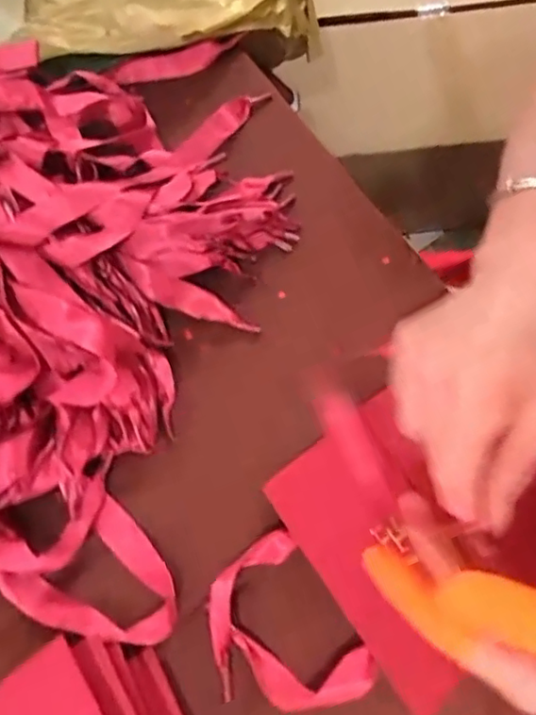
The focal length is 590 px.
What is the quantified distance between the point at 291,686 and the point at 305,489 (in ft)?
0.32

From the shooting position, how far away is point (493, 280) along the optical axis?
10.70 inches

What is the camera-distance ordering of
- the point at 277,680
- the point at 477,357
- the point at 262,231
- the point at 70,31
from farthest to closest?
the point at 70,31
the point at 262,231
the point at 277,680
the point at 477,357

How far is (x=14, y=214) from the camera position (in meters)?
0.37

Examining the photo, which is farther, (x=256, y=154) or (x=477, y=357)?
(x=256, y=154)

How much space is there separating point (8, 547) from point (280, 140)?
33.3 centimetres

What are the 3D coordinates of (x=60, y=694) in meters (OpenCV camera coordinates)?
(-0.101, 0.162, 0.311)

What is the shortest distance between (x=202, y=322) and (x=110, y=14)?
29.2cm

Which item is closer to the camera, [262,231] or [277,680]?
[277,680]

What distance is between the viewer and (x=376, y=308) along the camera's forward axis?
39.9cm

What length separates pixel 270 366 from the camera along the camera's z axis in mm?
392

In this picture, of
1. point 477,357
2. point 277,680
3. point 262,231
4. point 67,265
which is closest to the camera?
point 477,357

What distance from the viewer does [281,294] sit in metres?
0.40

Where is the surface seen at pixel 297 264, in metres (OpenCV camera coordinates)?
(0.021, -0.068, 0.412)

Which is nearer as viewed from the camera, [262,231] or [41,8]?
[262,231]

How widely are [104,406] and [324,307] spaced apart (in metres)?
0.16

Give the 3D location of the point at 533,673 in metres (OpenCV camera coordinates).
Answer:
(0.094, 0.109, 0.219)

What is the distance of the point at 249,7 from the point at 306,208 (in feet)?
0.68

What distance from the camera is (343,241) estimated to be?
415 millimetres

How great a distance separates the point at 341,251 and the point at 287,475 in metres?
0.16

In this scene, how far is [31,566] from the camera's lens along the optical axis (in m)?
0.35

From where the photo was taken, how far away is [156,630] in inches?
13.24

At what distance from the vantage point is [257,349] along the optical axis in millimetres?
395
